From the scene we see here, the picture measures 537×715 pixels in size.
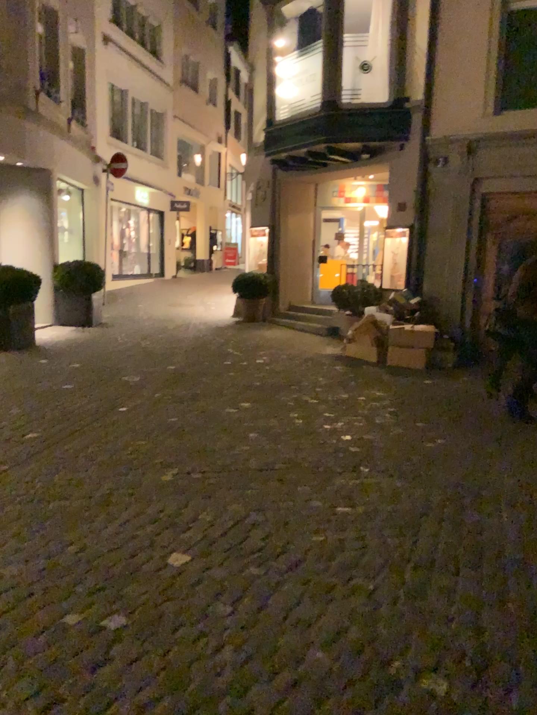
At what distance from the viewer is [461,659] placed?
209 cm

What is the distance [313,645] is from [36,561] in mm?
1311

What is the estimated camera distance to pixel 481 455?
4.43m

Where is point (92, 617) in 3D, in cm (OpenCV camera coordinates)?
(-67, 102, 224)

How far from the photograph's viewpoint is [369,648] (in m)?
2.12

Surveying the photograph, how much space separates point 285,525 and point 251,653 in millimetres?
1034

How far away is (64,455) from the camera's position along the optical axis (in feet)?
13.2

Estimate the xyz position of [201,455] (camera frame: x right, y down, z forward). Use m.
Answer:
(-0.46, 0.74, 4.13)

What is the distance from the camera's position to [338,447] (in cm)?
447

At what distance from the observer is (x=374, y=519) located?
3.19 metres

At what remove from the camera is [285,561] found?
2.70 meters

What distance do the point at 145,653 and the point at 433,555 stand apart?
145 cm

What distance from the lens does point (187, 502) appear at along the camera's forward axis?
3320 mm

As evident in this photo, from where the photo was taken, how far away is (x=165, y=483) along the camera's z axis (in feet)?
11.8

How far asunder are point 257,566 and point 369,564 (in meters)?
0.52

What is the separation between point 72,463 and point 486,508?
8.51ft

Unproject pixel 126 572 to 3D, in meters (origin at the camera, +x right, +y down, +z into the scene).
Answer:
(-0.62, 0.97, 2.56)
